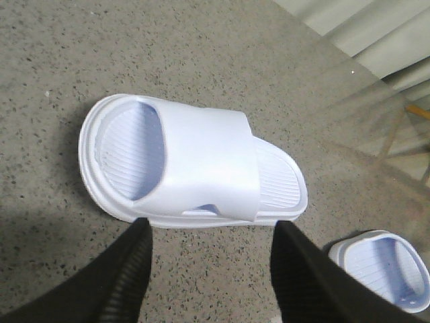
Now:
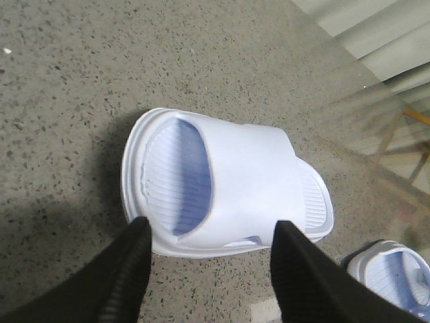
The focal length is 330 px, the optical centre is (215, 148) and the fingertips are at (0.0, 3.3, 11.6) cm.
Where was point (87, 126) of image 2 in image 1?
[55, 109]
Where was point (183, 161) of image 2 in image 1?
[148, 141]
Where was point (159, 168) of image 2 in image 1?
[121, 144]
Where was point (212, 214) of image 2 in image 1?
[164, 182]
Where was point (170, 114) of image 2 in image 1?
[130, 97]
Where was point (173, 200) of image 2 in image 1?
[134, 173]
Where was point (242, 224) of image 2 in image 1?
[195, 192]
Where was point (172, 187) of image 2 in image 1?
[134, 162]
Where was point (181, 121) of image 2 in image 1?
[144, 105]
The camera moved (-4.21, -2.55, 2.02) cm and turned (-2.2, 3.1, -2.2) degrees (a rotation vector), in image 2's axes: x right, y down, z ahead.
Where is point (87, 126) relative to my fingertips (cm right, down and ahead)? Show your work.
In image 1: (55, 109)
Lens distortion: small
With the camera's turn undone = (55, 109) rotated by (2.2, -3.1, 2.2) degrees = (33, 88)
Disparity in x = 33 - 87 = -54 px
Pixels from centre = 33 - 215 = -182 px
Depth = (focal length · move right - pixels from centre · move ahead) / disparity = (330 · (-4.21) - (-182) · 2.02) / (-54) = (-1389.3 - (-367.64)) / (-54) = -1021.66 / (-54) = 18.9 cm
Right of the camera = (x - centre x) · depth / focal length = (87 - 215) · 18.9 / 330 = -7.3 cm
Down from the camera = (y - centre y) · depth / focal length = (126 - 148) · 18.9 / 330 = -1.3 cm
Offset = (right, down, depth) - fingertips = (-7.3, -1.3, 18.9) - (0.0, 3.3, 11.6) = (-7.3, -4.6, 7.3) cm
Is that point where the fingertips would close? no
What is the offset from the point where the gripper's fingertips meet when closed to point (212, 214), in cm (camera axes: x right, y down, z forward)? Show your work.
In image 1: (164, 182)
Lens distortion: small
With the camera's turn undone = (164, 182) rotated by (2.2, -3.1, 2.2) degrees = (145, 167)
Disparity in x = 145 - 212 = -67 px
Pixels from centre = 145 - 215 = -70 px
Depth = (focal length · move right - pixels from centre · move ahead) / disparity = (330 · (-4.21) - (-70) · 2.02) / (-67) = (-1389.3 - (-141.4)) / (-67) = -1247.9 / (-67) = 18.6 cm
Right of the camera = (x - centre x) · depth / focal length = (212 - 215) · 18.6 / 330 = -0.2 cm
Down from the camera = (y - centre y) · depth / focal length = (214 - 148) · 18.6 / 330 = 3.7 cm
Offset = (right, down, depth) - fingertips = (-0.2, 3.7, 18.6) - (0.0, 3.3, 11.6) = (-0.2, 0.4, 7.0) cm
Is that point where the fingertips would close? no
